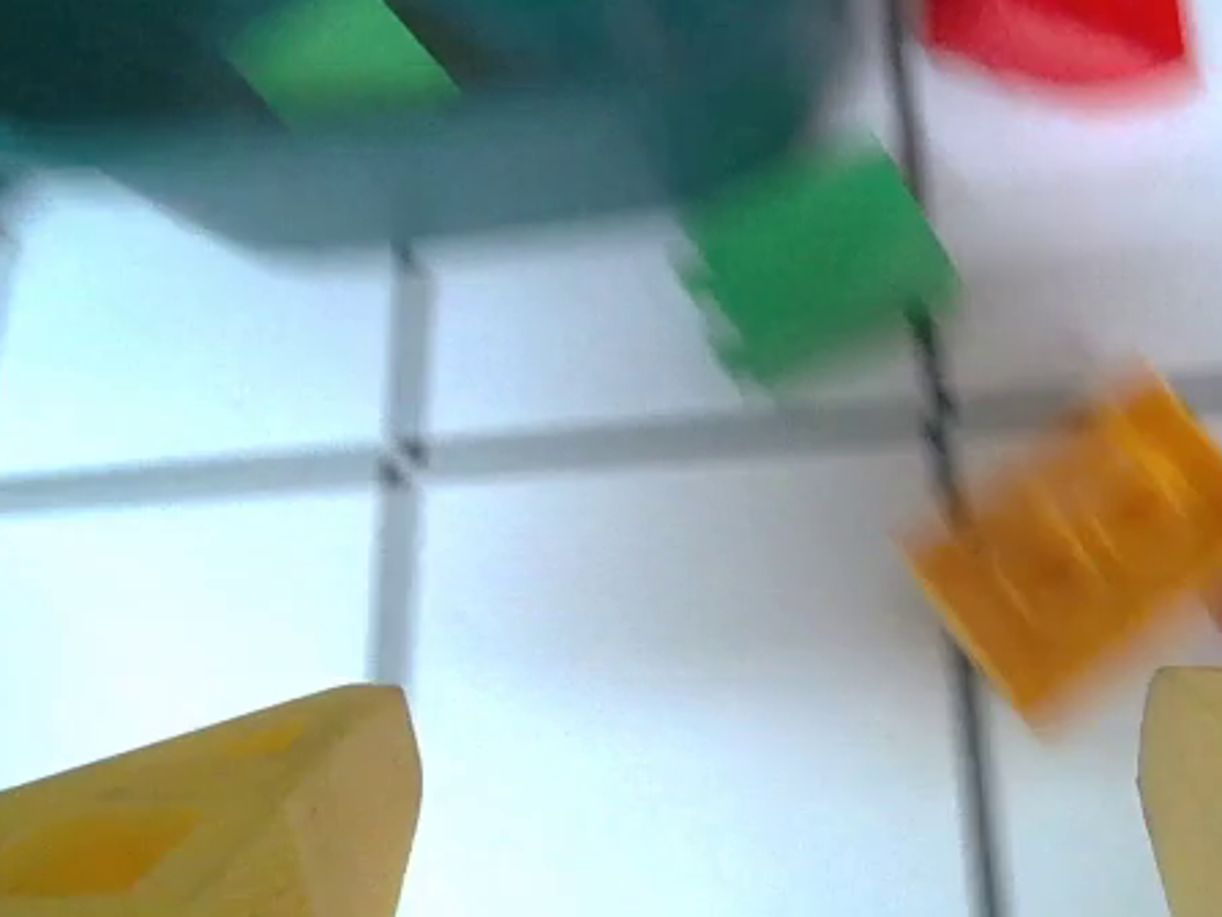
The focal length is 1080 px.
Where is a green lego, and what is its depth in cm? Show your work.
Position in the image: (819, 252)
Opposite edges: (707, 305), (922, 213)
Size in pixels = √((922 - 707)² + (305 - 213)²) = 234 px
Actual size ≈ 4.1 cm
Distance = focal length · actual size / size in pixels = 1080 · 4.1 / 234 = 18.9 cm
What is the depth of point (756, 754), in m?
0.175
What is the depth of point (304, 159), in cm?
15.3
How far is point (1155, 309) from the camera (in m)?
0.190
